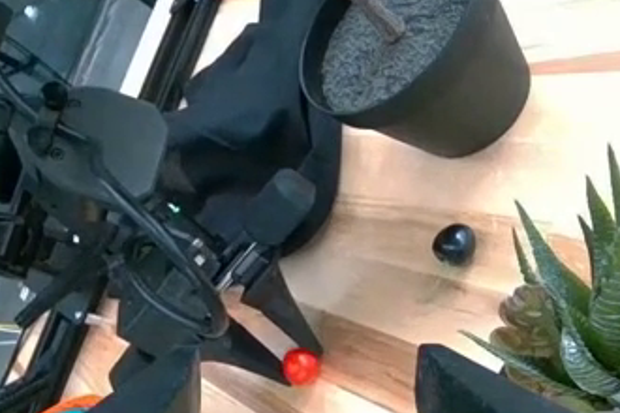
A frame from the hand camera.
<question>If the image were flipped so that left becomes right, which side of the small dark ball seen at [457, 237] would the red cherry seen at [303, 365] be on, left or right?</question>
<answer>Right</answer>
<question>To crop the small dark ball seen at [457, 237] out of the photo while keeping the red cherry seen at [303, 365], which edge should you trim from: top or bottom?</question>
<answer>Top</answer>
<question>Which way should the small dark ball seen at [457, 237] slide to get closer to the centre of the photo, left or right?</question>
<answer>Left</answer>
